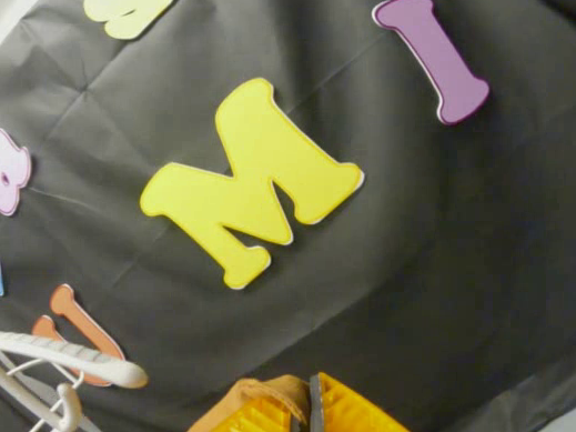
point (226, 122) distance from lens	25 inches.
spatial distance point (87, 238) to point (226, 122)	16 inches.
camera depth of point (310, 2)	23 inches.
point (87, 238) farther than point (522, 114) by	5 inches.
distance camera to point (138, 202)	27 inches.
